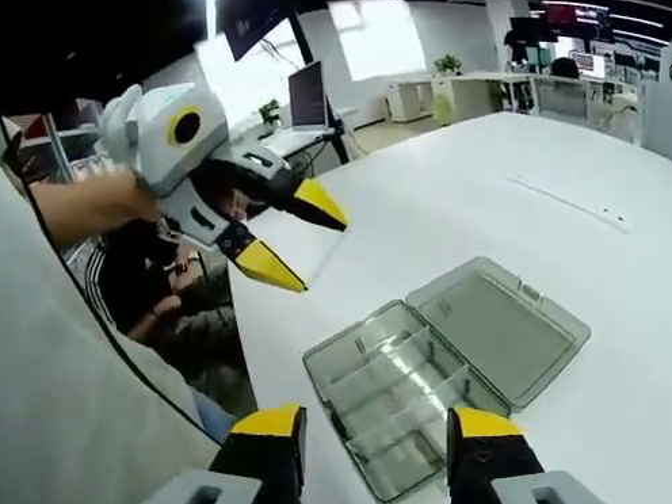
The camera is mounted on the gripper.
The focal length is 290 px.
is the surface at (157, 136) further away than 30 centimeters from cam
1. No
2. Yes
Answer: 1
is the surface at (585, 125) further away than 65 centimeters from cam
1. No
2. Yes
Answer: 2
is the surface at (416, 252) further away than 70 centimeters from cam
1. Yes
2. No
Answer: 2
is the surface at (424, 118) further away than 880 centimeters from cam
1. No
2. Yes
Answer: 1
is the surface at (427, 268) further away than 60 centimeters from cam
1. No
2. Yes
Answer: 1
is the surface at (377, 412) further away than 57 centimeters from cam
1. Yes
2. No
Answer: 2
